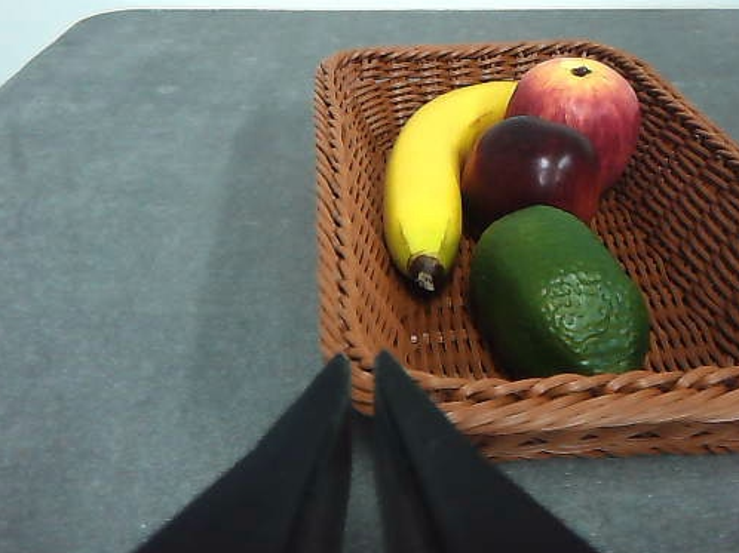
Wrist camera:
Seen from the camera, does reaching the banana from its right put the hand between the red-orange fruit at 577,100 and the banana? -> yes
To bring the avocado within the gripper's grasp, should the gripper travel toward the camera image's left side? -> no
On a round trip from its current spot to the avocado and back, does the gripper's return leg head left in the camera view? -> yes
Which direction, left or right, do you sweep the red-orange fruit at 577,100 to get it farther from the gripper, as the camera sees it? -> right
